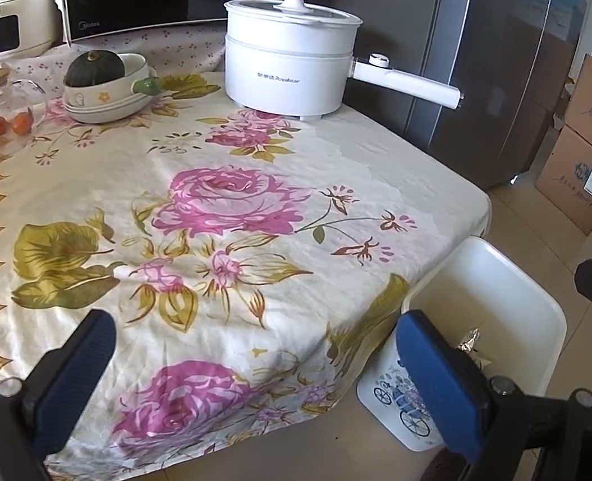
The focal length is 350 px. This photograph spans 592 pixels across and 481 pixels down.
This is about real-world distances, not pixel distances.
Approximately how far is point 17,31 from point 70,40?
5.86 inches

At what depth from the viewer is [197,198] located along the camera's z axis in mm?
372

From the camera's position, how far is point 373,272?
0.329 m

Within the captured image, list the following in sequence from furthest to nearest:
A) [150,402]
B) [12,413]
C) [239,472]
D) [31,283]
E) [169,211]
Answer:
[239,472] → [169,211] → [31,283] → [150,402] → [12,413]

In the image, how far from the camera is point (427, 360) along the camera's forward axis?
9.3cm

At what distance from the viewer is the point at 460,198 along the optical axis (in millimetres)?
452

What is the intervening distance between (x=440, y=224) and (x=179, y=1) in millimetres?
585

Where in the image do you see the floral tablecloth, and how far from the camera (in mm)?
(180,224), 349 mm

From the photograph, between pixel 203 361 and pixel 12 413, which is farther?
pixel 203 361

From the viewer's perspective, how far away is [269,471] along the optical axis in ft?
1.445

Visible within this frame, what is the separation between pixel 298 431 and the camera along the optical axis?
49.3 cm

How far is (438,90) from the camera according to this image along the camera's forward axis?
0.520 meters

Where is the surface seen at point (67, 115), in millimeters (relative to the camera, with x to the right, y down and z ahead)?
(-396, -216, 478)

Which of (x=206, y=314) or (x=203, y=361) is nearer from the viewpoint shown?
(x=203, y=361)

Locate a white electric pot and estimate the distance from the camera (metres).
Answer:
(293,59), 0.461 metres

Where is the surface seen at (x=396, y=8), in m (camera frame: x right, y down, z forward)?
(0.222, -0.467, 0.572)

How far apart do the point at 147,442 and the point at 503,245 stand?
974mm

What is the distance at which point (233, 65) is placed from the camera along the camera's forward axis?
1.663 ft
